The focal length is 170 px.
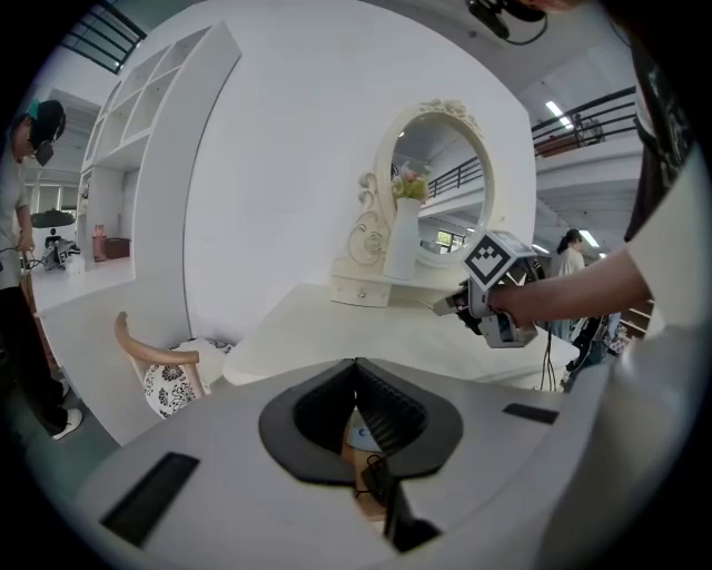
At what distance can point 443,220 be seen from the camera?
596mm

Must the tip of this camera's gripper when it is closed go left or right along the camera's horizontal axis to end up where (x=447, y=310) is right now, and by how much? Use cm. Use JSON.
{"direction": "right", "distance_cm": 15.9}

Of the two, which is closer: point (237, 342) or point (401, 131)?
point (401, 131)

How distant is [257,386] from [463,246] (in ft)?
2.510

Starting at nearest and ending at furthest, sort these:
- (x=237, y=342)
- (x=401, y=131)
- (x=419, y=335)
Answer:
1. (x=419, y=335)
2. (x=401, y=131)
3. (x=237, y=342)

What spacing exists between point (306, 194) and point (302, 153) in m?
0.160

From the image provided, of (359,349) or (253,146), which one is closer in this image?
(359,349)

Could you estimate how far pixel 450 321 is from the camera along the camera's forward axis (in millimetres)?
462

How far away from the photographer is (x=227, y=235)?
54.4 centimetres

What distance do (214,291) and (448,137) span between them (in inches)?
46.05

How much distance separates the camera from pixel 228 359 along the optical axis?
0.619ft

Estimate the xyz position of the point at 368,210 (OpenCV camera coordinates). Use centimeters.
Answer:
(4.6, -23.3, 52.7)

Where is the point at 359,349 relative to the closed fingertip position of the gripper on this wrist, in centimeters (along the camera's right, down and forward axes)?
(0.1, 6.4, 16.7)

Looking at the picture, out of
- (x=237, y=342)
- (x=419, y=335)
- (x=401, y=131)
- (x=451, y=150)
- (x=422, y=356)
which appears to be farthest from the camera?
(x=237, y=342)

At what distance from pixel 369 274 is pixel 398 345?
0.231 metres

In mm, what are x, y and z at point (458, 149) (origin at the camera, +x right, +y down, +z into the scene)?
(435, -551, 525)

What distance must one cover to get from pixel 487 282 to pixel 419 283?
0.309m

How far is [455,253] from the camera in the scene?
1.993ft

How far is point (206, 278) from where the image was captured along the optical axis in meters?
0.571

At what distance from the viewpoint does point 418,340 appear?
333mm

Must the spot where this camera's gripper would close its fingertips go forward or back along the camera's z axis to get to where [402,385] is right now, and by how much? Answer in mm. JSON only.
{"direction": "back", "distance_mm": 38}

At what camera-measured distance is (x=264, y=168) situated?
502 millimetres

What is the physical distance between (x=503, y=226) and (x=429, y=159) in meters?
0.429

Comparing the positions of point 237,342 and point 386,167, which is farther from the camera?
point 237,342

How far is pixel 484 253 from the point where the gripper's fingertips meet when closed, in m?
0.213

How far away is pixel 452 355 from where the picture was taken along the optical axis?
28.5 cm

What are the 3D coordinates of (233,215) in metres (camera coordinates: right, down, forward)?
(-0.461, -0.250, 0.530)
